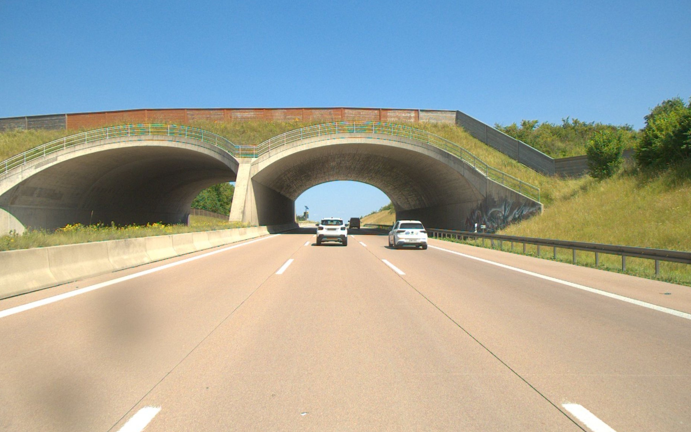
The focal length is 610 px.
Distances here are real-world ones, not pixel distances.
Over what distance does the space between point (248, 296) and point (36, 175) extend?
1952 inches

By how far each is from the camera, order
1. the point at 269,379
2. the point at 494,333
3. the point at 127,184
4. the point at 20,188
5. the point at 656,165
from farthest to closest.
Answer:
1. the point at 127,184
2. the point at 20,188
3. the point at 656,165
4. the point at 494,333
5. the point at 269,379

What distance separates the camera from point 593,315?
393 inches

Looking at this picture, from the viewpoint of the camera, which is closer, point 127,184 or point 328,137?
point 328,137

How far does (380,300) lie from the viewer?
11.5m

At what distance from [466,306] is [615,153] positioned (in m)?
37.0

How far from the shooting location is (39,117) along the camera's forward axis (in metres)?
61.6

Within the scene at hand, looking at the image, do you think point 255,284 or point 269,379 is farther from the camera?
point 255,284

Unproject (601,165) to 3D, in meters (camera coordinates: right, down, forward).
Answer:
(18.18, -3.43, 42.93)

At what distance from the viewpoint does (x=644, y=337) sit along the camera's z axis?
318 inches

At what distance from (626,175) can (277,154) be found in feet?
97.7

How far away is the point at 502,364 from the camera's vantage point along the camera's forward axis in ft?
21.4

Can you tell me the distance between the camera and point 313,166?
76.1m

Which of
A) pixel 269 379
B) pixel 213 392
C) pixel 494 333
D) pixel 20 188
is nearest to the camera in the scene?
pixel 213 392

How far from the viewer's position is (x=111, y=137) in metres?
58.9

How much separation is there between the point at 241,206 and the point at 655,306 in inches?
1587

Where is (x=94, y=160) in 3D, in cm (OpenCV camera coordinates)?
(-2484, -519, 6003)

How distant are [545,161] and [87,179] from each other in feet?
153

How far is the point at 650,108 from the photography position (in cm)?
4652

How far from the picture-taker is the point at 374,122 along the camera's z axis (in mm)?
61572

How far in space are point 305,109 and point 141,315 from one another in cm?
5430

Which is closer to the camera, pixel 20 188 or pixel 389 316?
pixel 389 316

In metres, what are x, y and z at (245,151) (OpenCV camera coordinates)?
(-9.46, -5.79, 57.27)
